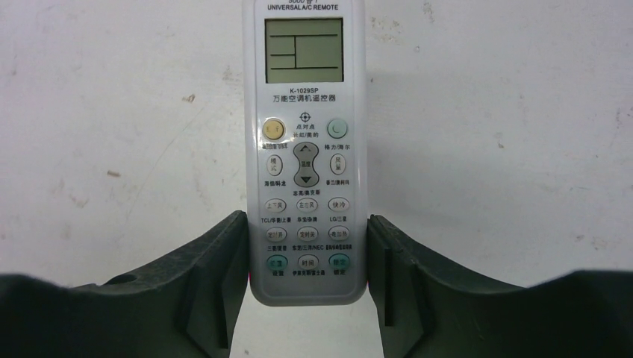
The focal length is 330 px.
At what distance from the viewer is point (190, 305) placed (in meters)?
0.074

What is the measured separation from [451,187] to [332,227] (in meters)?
0.145

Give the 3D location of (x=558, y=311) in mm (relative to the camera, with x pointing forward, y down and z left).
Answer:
(38, 16, -29)

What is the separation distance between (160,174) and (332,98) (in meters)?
0.194

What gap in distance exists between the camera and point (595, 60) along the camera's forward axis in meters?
0.222

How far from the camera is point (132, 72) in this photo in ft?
0.858

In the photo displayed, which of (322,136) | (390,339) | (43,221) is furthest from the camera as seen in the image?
(43,221)

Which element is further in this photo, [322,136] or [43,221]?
[43,221]

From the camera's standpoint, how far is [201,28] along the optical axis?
0.252 m

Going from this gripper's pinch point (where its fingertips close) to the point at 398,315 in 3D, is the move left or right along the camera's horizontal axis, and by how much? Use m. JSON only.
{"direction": "right", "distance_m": 0.027}

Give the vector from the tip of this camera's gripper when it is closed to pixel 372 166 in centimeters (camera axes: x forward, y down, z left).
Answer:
(9.5, -2.7, -4.6)

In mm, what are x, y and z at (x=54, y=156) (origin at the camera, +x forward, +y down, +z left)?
(275, -18, 223)

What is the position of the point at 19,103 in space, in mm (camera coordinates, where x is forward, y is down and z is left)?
(275, -65, 254)

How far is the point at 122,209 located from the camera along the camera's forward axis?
10.66 inches

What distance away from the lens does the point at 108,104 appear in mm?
266

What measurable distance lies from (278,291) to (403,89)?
0.568 ft

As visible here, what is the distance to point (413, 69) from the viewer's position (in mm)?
236

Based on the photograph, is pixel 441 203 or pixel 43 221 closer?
pixel 441 203

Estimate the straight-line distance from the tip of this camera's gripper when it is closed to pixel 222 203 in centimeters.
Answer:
13.1

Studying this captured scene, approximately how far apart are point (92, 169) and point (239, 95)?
5.60 inches

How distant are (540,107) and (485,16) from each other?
0.076 meters

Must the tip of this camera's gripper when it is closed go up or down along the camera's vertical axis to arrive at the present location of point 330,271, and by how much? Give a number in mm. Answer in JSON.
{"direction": "down", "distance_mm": 19}

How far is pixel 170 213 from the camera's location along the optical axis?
0.266 metres

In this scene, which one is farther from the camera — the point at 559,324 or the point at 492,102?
the point at 492,102

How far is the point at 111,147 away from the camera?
0.268 metres

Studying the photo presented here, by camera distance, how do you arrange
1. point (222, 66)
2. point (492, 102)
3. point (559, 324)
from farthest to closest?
point (222, 66)
point (492, 102)
point (559, 324)

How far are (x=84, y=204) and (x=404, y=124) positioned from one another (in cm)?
27.3
